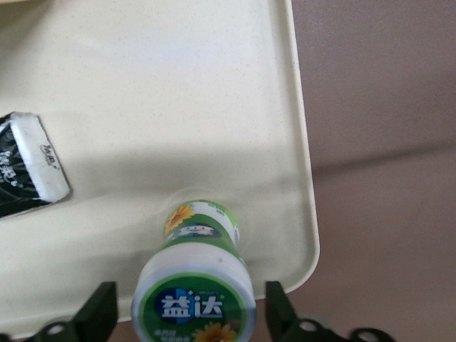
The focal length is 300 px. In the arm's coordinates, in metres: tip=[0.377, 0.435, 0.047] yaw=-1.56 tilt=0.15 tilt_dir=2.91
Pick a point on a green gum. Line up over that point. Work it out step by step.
Green gum: at (193, 298)
Where the gripper would land: (193, 288)
Gap right in the picture: about 0.004 m
Gap up in the picture: about 0.017 m (measured parallel to the ground, though from here the point appears below the landing spot)
Picture right, in the arm's axes = (cos(yaw), sin(yaw)) = (cos(-1.56), sin(-1.56)) = (0.011, -1.000)
Picture up, in the arm's axes = (-sin(yaw), cos(yaw)) = (1.000, 0.011)
Move = gap right * picture right + gap up * picture up = 0.004 * (0.011, -1.000) + 0.017 * (1.000, 0.011) = (0.017, -0.004) m
New position = tip + move = (0.377, 0.435) + (0.017, -0.004) = (0.394, 0.431) m
Distance to move = sqrt(0.017^2 + (-0.004)^2) = 0.017 m
Lined up already (within 0.02 m)? 0.017 < 0.02, so yes
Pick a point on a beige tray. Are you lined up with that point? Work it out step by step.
Beige tray: at (193, 116)
Where the gripper would land: (193, 288)
Gap right in the picture: about -0.002 m
Gap up in the picture: about 0.085 m
Picture right, in the arm's axes = (cos(yaw), sin(yaw)) = (cos(-1.56), sin(-1.56)) = (0.011, -1.000)
Picture up, in the arm's axes = (-sin(yaw), cos(yaw)) = (1.000, 0.011)
Move = gap right * picture right + gap up * picture up = -0.002 * (0.011, -1.000) + 0.085 * (1.000, 0.011) = (0.085, 0.003) m
New position = tip + move = (0.377, 0.435) + (0.085, 0.003) = (0.462, 0.438) m
Distance to move = sqrt(0.085^2 + 0.003^2) = 0.085 m
Lined up (within 0.02 m)? 0.085 >= 0.02, so no
